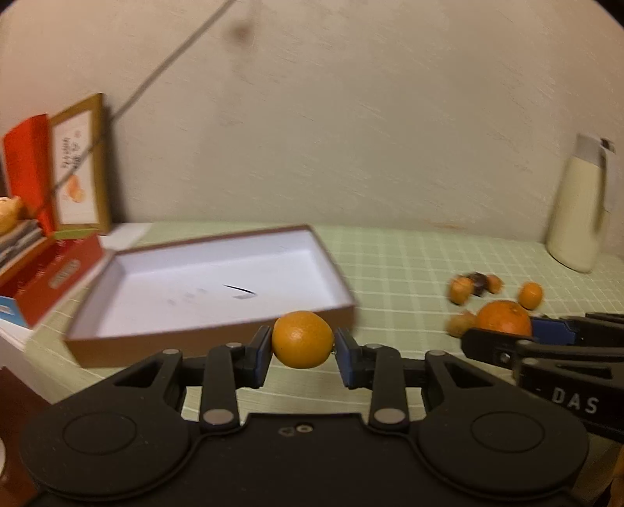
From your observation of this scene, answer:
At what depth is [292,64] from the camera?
16.95 inches

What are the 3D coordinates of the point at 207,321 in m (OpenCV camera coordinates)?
(-0.116, 0.068, 0.321)

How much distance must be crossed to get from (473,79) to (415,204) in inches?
11.05

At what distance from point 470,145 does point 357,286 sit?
35.5 cm

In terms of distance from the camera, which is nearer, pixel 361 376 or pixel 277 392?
pixel 361 376

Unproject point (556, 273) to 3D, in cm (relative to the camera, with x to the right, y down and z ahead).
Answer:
(46.1, 1.8, 38.7)

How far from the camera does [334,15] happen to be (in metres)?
0.369

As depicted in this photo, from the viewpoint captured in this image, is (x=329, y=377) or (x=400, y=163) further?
(x=400, y=163)

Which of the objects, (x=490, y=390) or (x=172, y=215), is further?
(x=172, y=215)

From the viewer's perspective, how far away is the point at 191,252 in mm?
423

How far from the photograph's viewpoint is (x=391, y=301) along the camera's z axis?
13.89 inches

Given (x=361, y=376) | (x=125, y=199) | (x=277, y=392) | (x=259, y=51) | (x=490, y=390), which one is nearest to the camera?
(x=490, y=390)

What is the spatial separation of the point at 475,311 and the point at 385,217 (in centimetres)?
28.1

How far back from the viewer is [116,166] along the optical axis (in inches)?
22.44

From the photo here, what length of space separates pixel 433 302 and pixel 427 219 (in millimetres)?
250

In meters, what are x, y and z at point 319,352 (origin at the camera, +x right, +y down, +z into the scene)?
(0.006, 0.043, 0.137)

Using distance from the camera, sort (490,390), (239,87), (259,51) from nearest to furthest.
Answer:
(490,390)
(259,51)
(239,87)

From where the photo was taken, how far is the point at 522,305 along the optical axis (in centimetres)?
31.8

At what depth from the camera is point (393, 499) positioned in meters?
0.037

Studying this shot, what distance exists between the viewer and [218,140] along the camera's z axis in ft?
1.707

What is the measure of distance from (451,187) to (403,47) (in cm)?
28.2

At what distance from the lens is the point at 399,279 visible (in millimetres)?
393

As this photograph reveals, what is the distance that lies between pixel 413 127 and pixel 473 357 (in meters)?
0.443
